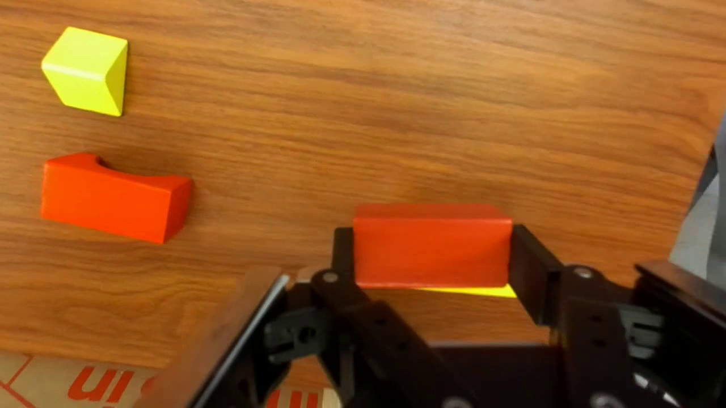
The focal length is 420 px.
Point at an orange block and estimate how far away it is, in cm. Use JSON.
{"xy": [132, 205], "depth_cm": 20.3}
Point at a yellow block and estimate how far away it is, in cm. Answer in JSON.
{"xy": [84, 61], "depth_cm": 19.9}
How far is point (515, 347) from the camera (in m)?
0.098
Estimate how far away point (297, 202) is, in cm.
23.6
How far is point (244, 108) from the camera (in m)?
0.222
